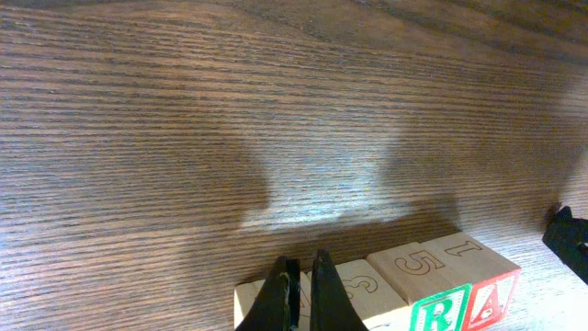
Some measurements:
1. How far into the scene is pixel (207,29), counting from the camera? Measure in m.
0.084
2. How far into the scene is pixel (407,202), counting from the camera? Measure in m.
0.134
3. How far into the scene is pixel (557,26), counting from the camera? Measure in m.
0.133
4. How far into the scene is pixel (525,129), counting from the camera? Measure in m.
0.148
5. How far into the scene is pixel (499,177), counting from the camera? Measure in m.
0.153
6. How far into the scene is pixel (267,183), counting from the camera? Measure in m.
0.106
